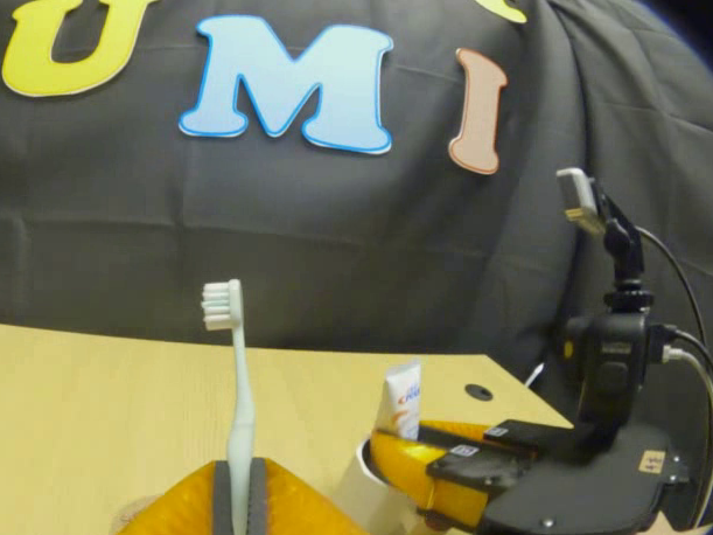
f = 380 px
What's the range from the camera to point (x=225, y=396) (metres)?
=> 0.483
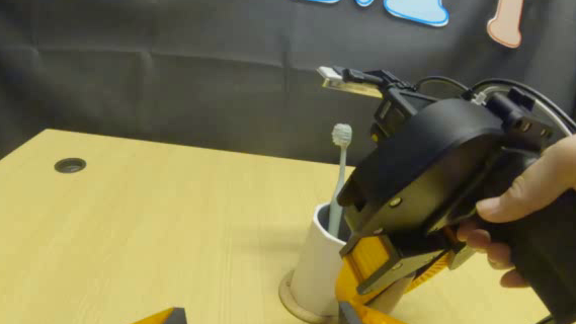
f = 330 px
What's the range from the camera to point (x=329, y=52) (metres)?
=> 0.782
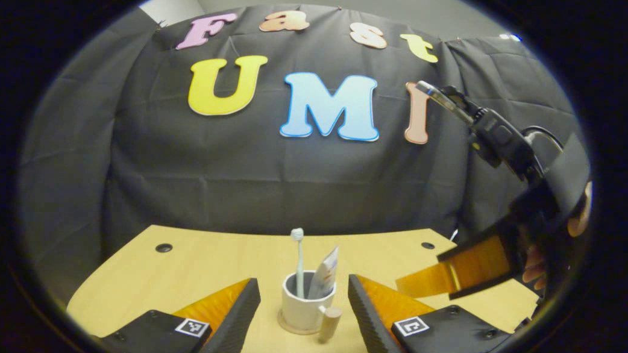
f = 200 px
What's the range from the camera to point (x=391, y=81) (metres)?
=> 0.812
